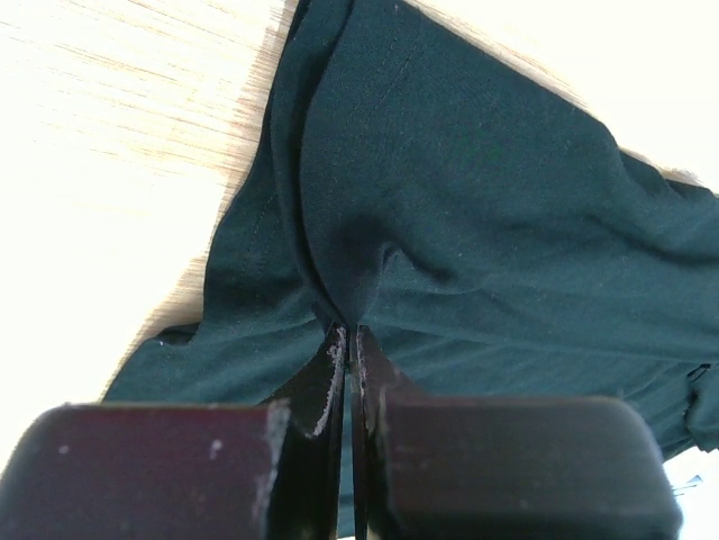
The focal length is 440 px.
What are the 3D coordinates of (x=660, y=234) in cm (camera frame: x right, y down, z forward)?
(15.8, -2.0, 23.0)

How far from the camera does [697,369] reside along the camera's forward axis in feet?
1.290

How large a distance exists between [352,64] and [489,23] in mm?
48

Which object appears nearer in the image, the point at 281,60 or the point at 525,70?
the point at 281,60

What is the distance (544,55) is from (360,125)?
72 mm

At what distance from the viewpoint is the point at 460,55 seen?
0.142m

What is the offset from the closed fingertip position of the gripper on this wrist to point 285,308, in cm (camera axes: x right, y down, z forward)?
(-2.8, -0.3, 3.6)

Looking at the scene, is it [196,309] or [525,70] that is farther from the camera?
[196,309]

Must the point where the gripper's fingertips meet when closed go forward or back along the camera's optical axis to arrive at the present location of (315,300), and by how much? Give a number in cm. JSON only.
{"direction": "forward", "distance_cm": 3.8}

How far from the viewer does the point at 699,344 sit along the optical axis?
35.0 cm

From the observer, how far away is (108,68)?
118 mm

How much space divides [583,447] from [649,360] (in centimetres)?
39.0

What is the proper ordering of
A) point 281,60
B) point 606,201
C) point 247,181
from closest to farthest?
1. point 281,60
2. point 247,181
3. point 606,201

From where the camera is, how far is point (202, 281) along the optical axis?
173 millimetres

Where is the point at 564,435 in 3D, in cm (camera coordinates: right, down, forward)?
(1.5, 1.2, 3.2)

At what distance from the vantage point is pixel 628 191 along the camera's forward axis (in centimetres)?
19.8

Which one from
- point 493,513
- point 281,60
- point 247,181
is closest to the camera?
point 493,513

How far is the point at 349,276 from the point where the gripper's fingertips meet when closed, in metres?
0.038

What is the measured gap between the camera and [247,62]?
12.8cm

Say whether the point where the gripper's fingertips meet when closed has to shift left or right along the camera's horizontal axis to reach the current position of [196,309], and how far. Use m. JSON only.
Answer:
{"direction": "left", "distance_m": 0.064}

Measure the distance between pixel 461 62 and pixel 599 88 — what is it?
2.71 inches

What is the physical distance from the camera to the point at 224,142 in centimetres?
14.1

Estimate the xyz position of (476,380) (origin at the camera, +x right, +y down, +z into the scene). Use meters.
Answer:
(0.075, 0.070, 0.285)

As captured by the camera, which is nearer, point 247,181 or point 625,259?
point 247,181

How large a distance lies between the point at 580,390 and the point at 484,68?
0.286 m

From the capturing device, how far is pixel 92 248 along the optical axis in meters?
0.149
